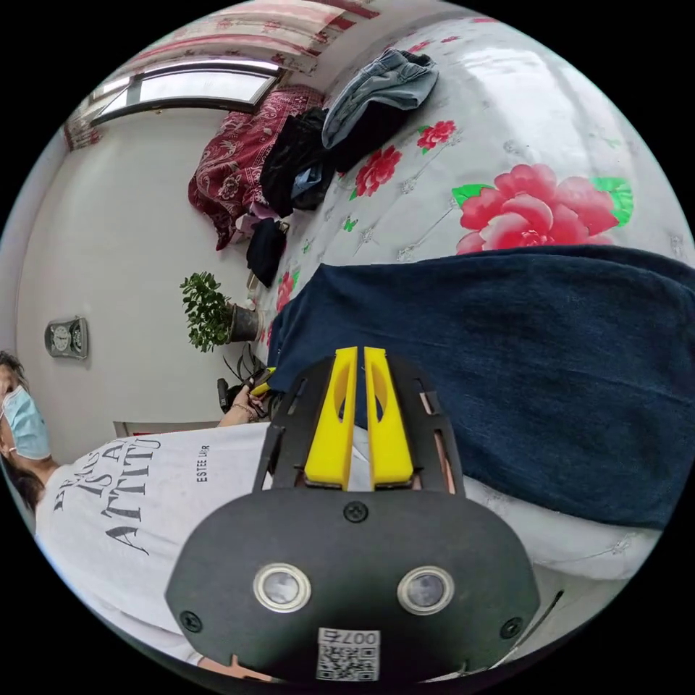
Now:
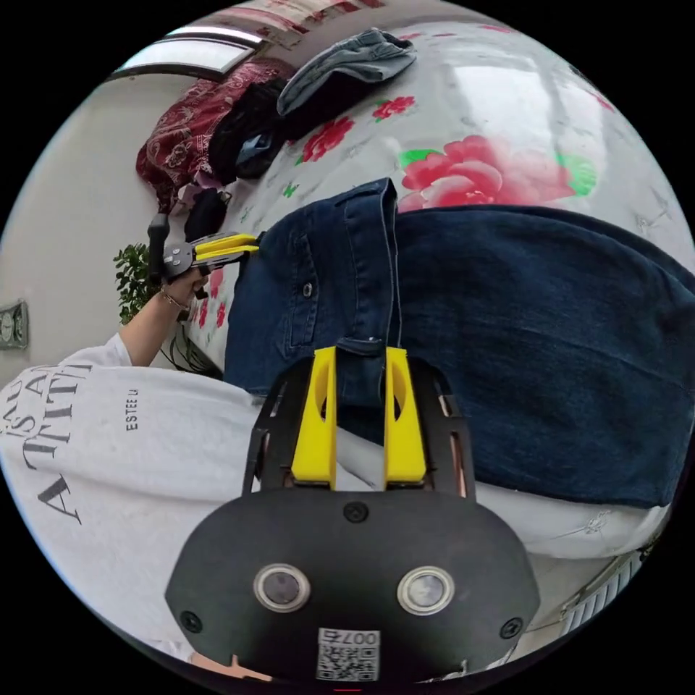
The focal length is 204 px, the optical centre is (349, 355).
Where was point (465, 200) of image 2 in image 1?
[521, 241]
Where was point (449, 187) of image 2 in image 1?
[505, 226]
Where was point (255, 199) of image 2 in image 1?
[315, 231]
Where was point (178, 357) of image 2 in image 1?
[244, 373]
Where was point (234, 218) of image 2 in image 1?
[296, 249]
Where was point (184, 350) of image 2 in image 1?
[250, 367]
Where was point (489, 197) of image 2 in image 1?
[542, 236]
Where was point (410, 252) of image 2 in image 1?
[473, 296]
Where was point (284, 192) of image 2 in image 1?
[344, 227]
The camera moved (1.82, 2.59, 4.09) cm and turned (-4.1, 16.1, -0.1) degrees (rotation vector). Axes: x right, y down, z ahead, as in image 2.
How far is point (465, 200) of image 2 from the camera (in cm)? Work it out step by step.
Match in image 1: (521, 241)
Lens distortion: too large to triangulate
Depth by eye ~ 17.3 cm
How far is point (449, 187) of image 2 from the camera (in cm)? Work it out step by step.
Match in image 1: (505, 226)
Lens distortion: too large to triangulate
Depth by eye ~ 18.3 cm
